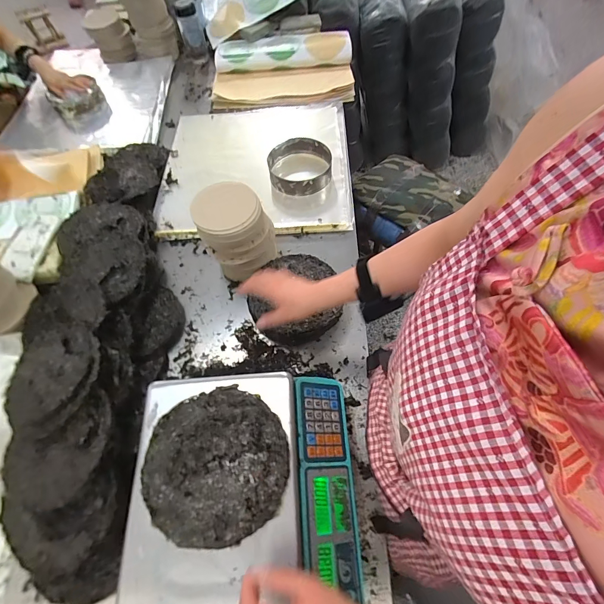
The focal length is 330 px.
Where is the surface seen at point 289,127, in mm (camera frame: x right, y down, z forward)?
(-40, -551, 1054)

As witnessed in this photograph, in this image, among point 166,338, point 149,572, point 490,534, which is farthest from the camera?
point 166,338

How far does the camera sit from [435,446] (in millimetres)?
241

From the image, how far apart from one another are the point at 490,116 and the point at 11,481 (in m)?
2.159

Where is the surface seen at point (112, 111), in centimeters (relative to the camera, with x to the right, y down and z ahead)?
(-71.5, -71.8, 126.1)

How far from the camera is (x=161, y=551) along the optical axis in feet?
1.448

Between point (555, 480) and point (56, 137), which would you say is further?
point (56, 137)

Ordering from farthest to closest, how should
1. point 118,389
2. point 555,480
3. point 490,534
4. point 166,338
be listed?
point 166,338 → point 118,389 → point 490,534 → point 555,480

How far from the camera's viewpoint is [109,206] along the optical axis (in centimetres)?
88.8

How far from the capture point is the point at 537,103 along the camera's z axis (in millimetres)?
1656

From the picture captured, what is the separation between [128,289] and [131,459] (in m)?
0.344

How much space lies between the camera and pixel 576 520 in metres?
0.164

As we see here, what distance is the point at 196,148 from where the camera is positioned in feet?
3.465

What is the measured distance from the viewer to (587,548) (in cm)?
16.0

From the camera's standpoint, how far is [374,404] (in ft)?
1.473

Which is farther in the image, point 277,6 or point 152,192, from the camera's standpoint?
point 277,6

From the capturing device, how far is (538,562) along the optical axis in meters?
0.176

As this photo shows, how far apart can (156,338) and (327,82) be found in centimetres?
96.9

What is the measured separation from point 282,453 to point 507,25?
1802 mm

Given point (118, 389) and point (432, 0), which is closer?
point (118, 389)

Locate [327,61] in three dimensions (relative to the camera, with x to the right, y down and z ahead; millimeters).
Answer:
(86, -818, 1139)

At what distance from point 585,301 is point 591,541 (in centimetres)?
11.5

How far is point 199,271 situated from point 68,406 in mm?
411
